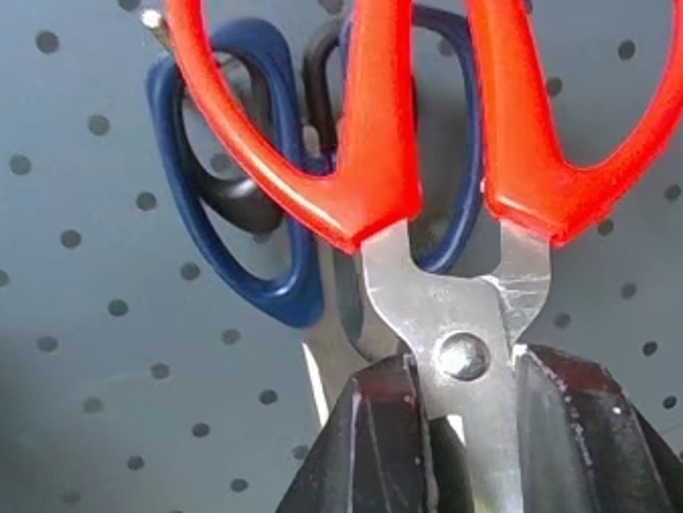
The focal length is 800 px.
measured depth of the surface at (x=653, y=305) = 26.3 cm
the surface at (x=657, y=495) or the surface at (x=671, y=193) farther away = The surface at (x=671, y=193)
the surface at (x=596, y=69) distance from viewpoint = 23.4 cm
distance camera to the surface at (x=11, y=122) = 22.6 cm
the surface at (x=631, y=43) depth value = 23.4 cm
